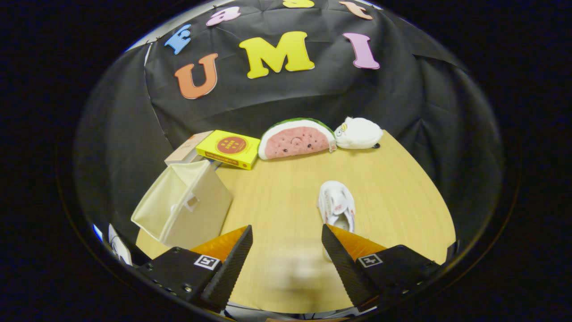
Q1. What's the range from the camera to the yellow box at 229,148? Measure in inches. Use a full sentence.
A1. From where the picture was taken, the yellow box at 229,148 is about 22.1in away.

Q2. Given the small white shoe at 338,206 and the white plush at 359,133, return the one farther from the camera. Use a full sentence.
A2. Of the small white shoe at 338,206 and the white plush at 359,133, the more distant from the viewpoint is the white plush.

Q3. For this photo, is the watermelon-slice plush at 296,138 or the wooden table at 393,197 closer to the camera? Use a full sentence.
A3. From the camera's viewpoint, the closer of the watermelon-slice plush at 296,138 and the wooden table at 393,197 is the wooden table.

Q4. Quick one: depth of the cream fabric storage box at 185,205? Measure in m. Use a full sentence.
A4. In this image, the depth of the cream fabric storage box at 185,205 is roughly 0.239m.

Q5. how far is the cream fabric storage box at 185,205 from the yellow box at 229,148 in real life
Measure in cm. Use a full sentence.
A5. Between the yellow box at 229,148 and the cream fabric storage box at 185,205, the distance is 36.9cm.

